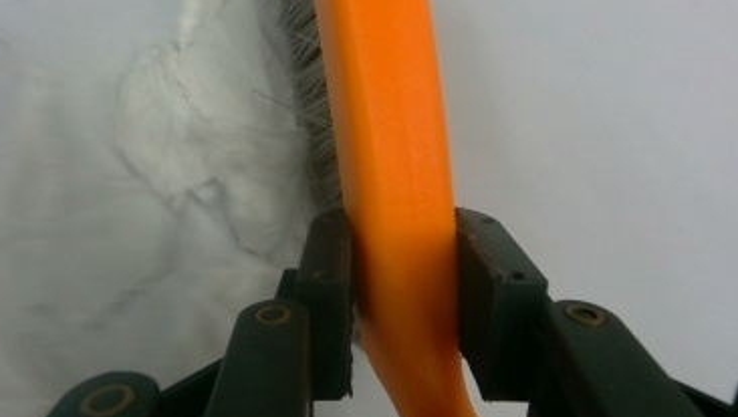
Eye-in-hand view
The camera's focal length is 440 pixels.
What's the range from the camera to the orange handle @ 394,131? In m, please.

Looks like 0.087 meters.

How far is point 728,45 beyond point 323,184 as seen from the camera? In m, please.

About 0.059 meters further away.

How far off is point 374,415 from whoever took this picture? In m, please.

Estimated at 0.156 meters.

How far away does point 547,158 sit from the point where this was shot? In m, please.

It's roughly 0.183 meters from the lens.

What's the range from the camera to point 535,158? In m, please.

Close to 0.182 meters.

